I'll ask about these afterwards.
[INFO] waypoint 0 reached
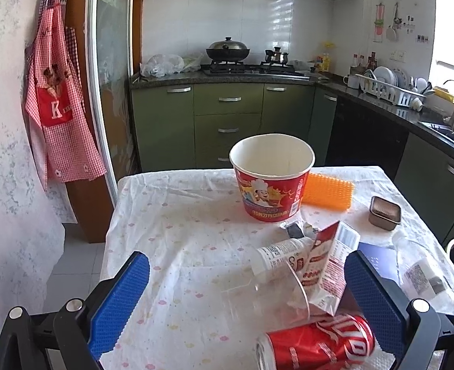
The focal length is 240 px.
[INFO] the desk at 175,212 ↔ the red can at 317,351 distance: 32.3 centimeters.
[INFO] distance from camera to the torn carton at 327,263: 23.5 centimeters.
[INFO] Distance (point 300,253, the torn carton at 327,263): 5.5 centimeters.
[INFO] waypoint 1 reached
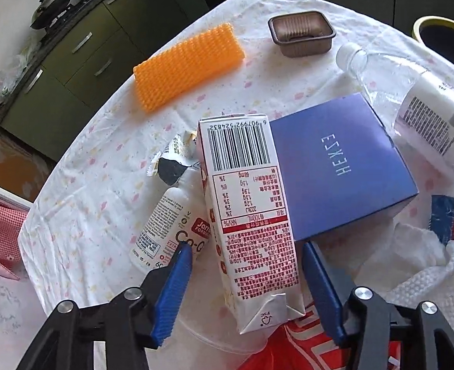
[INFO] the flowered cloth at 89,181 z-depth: 27.9 centimeters.
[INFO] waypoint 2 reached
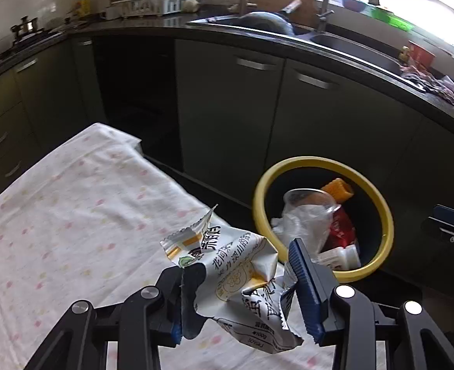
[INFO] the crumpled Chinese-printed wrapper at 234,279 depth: 10.4 centimeters.
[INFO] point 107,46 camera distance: 88.3 centimeters.
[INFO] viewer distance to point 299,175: 41.5 centimeters.
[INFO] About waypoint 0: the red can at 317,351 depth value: 16.0 centimeters.
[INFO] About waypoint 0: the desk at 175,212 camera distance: 41.9 centimeters.
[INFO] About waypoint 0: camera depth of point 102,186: 99.7 centimeters.
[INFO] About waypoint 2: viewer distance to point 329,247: 35.3 centimeters.
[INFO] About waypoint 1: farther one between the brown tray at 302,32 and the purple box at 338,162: The brown tray.
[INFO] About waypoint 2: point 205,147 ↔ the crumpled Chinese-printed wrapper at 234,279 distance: 90.1 centimeters.
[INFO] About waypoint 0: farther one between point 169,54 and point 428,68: Point 169,54.
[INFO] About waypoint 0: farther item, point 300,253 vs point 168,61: Point 168,61.
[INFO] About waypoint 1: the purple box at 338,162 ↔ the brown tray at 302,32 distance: 21.9 centimeters.
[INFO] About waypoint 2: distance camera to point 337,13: 78.2 centimeters.
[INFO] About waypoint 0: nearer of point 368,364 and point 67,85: Point 368,364.
